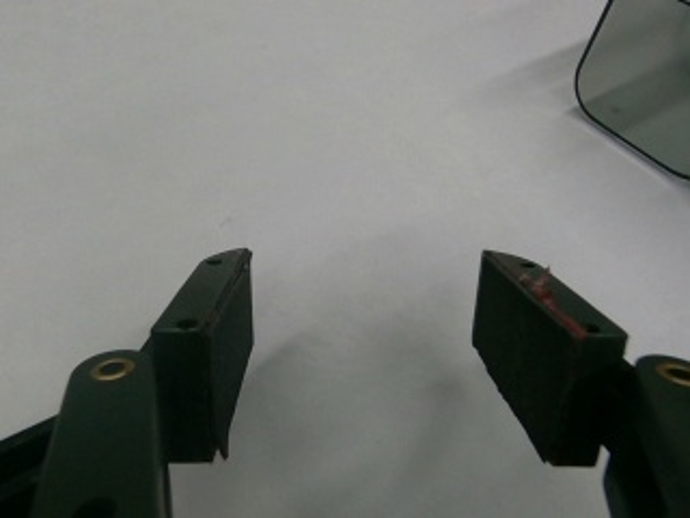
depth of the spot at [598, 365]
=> 6.9 cm from the camera.
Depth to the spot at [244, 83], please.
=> Around 17.5 cm.
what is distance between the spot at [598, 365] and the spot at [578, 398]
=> Somewhere around 0.6 cm.
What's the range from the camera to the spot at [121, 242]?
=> It's roughly 12.9 cm from the lens.
